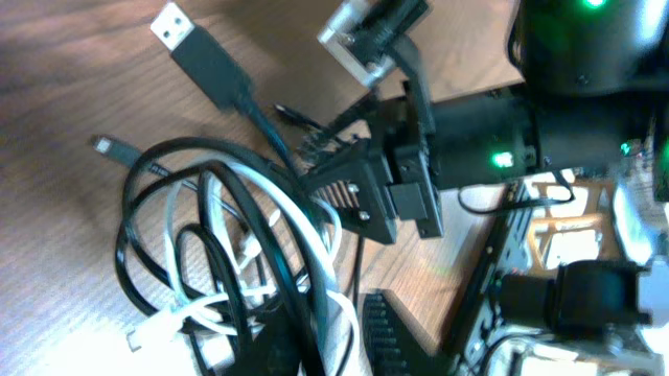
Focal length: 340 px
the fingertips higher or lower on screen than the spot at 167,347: higher
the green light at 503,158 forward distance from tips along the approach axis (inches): 4
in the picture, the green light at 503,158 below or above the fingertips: above
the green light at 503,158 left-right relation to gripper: right
